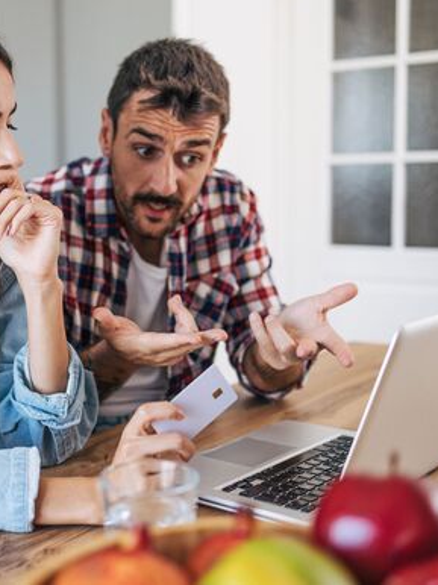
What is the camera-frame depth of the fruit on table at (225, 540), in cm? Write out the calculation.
Edge pixels: (188, 570), (253, 515)
Physical span across the line of sight ≈ 4.0 cm
Span in pixels = √((253 − 188)² + (570 − 515)²) = 85 px
Focal length ≈ 880 px
Distance = focal length × physical span ÷ span in pixels = 880 × 4.0 ÷ 85 = 41.4 cm
